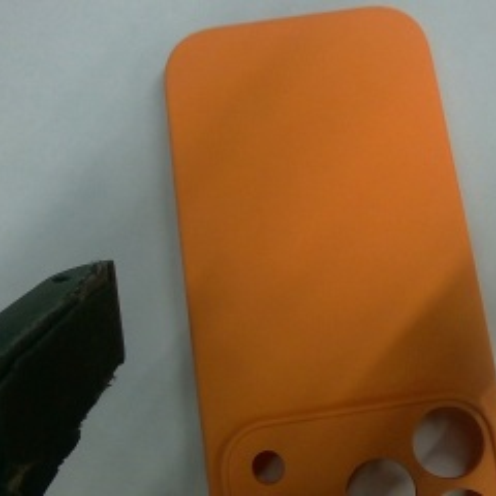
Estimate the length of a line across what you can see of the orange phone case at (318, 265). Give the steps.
True size ≈ 7.5 cm
Edges: (184, 281), (469, 248)
Size in the image = √((469 - 184)² + (281 - 248)²) = 287 px
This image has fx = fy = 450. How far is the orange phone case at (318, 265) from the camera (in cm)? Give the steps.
Depth = focal length · true size / size in the image = 450 · 7.5 / 287 = 11.8 cm
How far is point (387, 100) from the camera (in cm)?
12.2
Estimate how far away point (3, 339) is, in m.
0.060
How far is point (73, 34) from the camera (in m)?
0.140
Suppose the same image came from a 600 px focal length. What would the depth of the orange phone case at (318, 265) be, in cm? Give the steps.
Depth = focal length · true size / size in the image = 600 · 7.5 / 287 = 15.7 cm
